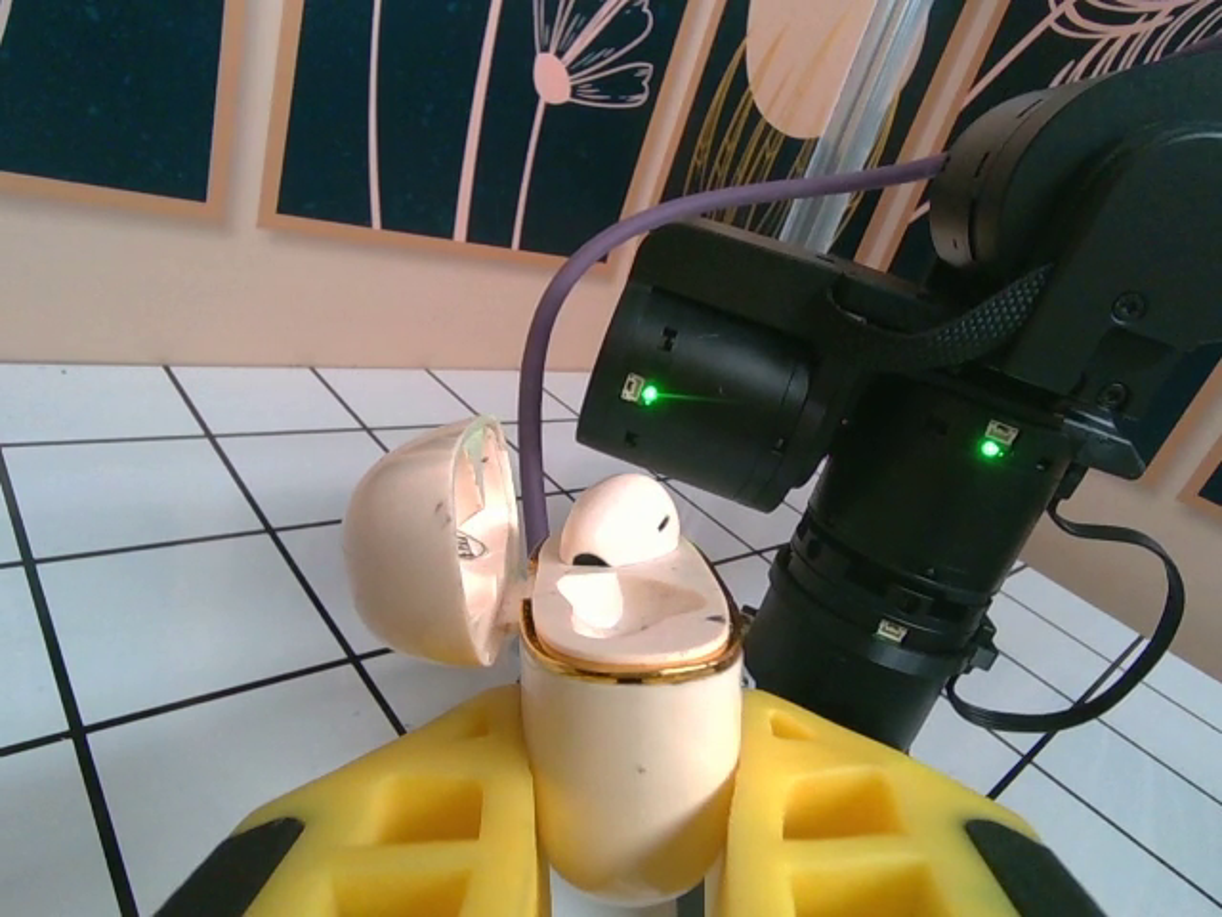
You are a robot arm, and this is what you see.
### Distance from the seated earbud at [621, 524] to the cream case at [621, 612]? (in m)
0.010 meters

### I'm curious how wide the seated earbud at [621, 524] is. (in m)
0.012 meters

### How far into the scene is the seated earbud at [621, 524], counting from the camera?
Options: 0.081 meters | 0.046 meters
0.081 meters

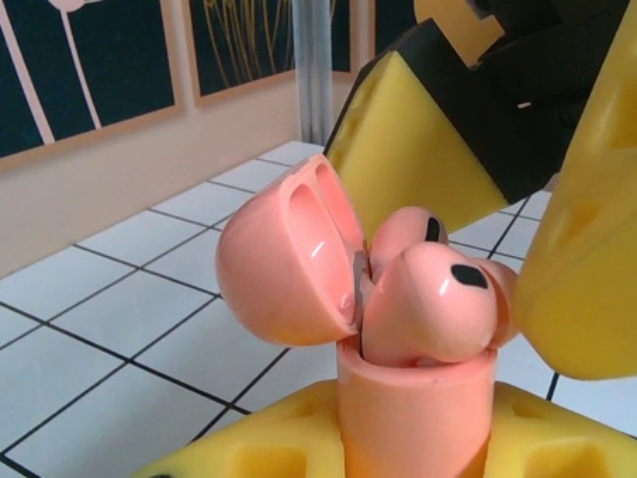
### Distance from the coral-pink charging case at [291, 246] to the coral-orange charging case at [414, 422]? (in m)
0.025 meters

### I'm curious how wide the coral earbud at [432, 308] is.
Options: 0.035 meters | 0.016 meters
0.016 meters

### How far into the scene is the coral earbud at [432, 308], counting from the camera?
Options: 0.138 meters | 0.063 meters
0.063 meters

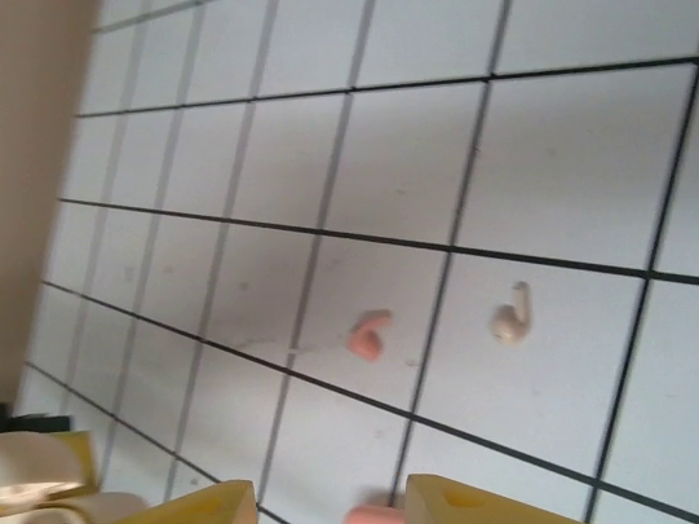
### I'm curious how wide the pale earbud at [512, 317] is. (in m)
0.017 meters

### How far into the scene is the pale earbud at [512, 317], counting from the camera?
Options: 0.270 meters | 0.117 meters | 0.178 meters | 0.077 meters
0.270 meters

